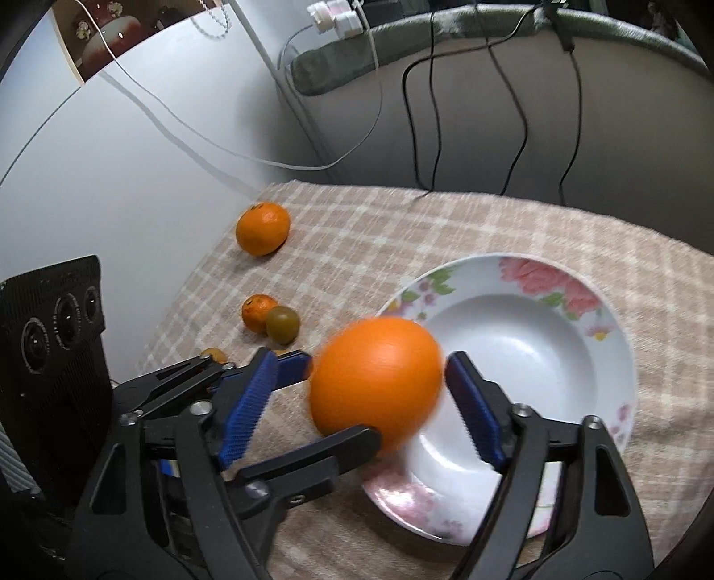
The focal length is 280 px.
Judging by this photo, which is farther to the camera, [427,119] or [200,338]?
[427,119]

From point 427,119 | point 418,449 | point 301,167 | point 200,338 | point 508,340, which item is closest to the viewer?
point 418,449

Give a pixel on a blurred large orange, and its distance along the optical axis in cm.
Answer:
(377, 379), 9.0 cm

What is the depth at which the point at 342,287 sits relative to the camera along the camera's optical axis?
25.4 cm

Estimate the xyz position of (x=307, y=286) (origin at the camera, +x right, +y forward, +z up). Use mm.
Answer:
(-52, 272, -5)

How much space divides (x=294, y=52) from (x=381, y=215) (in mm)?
440

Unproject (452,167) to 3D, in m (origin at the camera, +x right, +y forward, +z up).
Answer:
(0.148, 0.393, 0.181)

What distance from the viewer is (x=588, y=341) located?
0.12m

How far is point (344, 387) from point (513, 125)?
37.0 cm

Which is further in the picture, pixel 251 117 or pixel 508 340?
pixel 251 117

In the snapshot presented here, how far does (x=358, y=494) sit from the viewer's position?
13.7cm

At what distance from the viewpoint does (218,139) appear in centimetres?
38.2

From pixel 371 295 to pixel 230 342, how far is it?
16.0 cm

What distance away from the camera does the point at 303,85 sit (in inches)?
15.55

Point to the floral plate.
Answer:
(598, 312)

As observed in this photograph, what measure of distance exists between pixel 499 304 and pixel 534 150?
269 mm

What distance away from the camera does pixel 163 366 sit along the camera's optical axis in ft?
0.94

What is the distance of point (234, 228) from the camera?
427 millimetres

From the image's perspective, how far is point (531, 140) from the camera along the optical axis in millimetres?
278
